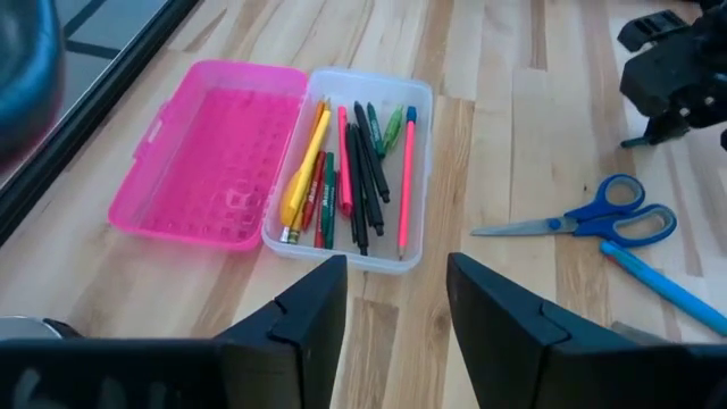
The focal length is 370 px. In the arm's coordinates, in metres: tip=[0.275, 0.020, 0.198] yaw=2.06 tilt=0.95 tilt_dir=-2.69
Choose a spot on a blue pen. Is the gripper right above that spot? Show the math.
Blue pen: pixel (667, 289)
Going straight down, the gripper lands at: (367, 385)
Error right in the picture ≈ 0.256 m
Error up in the picture ≈ 0.073 m
Picture right, in the arm's axes = (cos(yaw), sin(yaw)) = (cos(2.06), sin(2.06)) = (-0.470, 0.883)
Picture up, in the arm's axes = (-sin(yaw), cos(yaw)) = (-0.883, -0.470)
Move = error right × picture right + error up × picture up = 0.256 × (-0.470, 0.883) + 0.073 × (-0.883, -0.470) = (-0.185, 0.192) m
Goal = tip + move = (0.275, 0.020) + (-0.185, 0.192) = (0.090, 0.212) m
Length of the move = √((-0.185)² + 0.192²) = 0.267 m
Lined up (within 0.02 m)? 0.267 ≥ 0.02, so no
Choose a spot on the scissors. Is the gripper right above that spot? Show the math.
Scissors: pixel (596, 219)
Going straight down, the gripper lands at: (367, 385)
Error right in the picture ≈ 0.218 m
Error up in the picture ≈ 0.141 m
Picture right, in the arm's axes = (cos(yaw), sin(yaw)) = (cos(2.06), sin(2.06)) = (-0.470, 0.883)
Picture up, in the arm's axes = (-sin(yaw), cos(yaw)) = (-0.883, -0.470)
Move = error right × picture right + error up × picture up = 0.218 × (-0.470, 0.883) + 0.141 × (-0.883, -0.470) = (-0.227, 0.126) m
Goal = tip + move = (0.275, 0.020) + (-0.227, 0.126) = (0.048, 0.146) m
Length of the move = √((-0.227)² + 0.126²) = 0.260 m
Lined up (within 0.02 m)? 0.260 ≥ 0.02, so no
